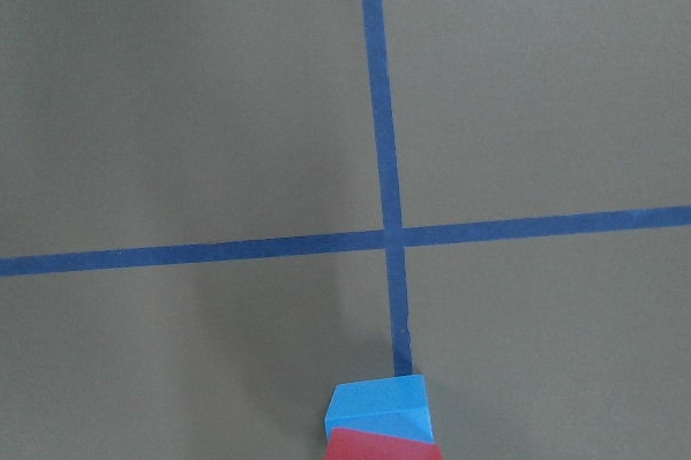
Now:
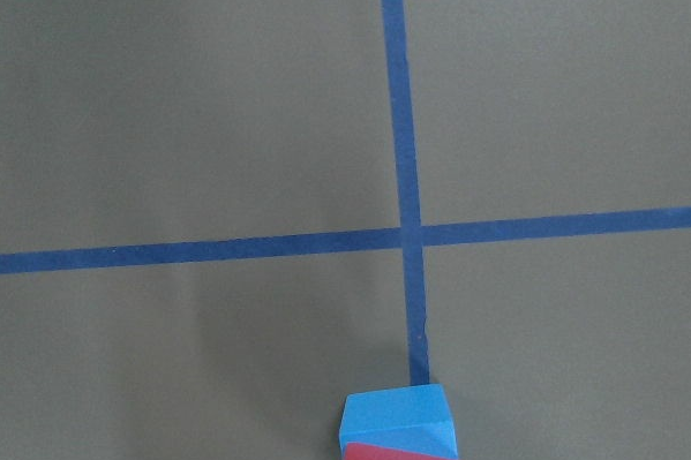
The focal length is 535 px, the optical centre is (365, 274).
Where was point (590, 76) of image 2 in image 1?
[558, 88]
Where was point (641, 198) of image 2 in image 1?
[609, 201]
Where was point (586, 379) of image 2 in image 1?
[558, 370]
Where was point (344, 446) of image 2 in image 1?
[329, 430]
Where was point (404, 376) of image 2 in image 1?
[388, 367]
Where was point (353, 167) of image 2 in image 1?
[339, 174]
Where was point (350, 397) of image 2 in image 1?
[338, 386]
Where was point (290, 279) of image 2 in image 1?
[282, 278]
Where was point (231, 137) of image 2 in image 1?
[227, 148]
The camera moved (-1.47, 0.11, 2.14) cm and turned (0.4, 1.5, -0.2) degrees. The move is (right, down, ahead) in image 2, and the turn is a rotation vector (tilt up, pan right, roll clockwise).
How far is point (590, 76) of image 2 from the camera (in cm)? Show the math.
In image 1: (558, 88)
Lens distortion: small
Corrected for the turn = (558, 88) rotated by (-0.4, -1.5, 0.2) degrees = (543, 94)
Shift in x = 543 - 590 = -47 px
Pixels from centre = 543 - 365 = 178 px
Depth = (focal length * move right - pixels from centre * move ahead) / shift = (535 * (-1.47) - 178 * 2.14) / (-47) = (-786.45 - 380.92) / (-47) = -1167.37 / (-47) = 24.8 cm
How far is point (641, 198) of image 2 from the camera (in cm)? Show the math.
In image 1: (609, 201)
Lens distortion: small
Corrected for the turn = (609, 201) rotated by (-0.4, -1.5, 0.2) degrees = (592, 206)
Shift in x = 592 - 641 = -49 px
Pixels from centre = 592 - 365 = 227 px
Depth = (focal length * move right - pixels from centre * move ahead) / shift = (535 * (-1.47) - 227 * 2.14) / (-49) = (-786.45 - 485.78) / (-49) = -1272.23 / (-49) = 26.0 cm
